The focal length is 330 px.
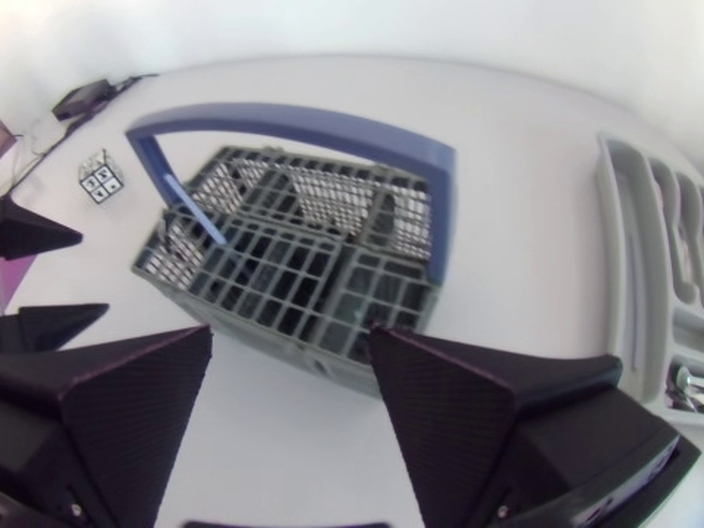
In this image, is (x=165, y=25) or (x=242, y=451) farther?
(x=165, y=25)

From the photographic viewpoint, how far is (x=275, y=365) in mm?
295

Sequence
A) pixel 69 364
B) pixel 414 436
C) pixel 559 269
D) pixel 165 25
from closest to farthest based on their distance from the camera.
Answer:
pixel 69 364, pixel 414 436, pixel 559 269, pixel 165 25

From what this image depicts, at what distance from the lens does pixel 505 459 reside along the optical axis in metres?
0.050

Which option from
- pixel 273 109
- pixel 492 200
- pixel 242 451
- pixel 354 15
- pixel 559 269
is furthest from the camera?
pixel 354 15

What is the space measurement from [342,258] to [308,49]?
2.008 ft

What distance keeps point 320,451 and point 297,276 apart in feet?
0.523

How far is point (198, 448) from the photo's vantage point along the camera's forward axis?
0.834ft

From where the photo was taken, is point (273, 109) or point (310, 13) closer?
point (273, 109)

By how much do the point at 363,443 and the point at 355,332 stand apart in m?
0.135

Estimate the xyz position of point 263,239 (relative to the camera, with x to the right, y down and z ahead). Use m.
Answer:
(-0.061, -0.017, 0.225)

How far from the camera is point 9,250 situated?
0.519 feet

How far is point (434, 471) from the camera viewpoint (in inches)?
2.85

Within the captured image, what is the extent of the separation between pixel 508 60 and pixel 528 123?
0.634ft

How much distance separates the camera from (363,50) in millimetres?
590

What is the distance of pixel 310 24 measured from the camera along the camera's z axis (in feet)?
1.815

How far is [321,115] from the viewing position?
0.430 feet

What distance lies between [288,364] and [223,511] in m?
0.157

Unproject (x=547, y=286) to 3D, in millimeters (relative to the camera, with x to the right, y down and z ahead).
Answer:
(209, 26, 310)

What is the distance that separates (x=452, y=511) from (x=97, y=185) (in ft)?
1.967

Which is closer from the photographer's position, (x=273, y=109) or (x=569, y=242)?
(x=273, y=109)

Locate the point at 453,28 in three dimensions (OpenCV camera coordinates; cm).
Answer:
(21.5, -43.4, 49.7)

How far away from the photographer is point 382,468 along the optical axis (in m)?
0.242
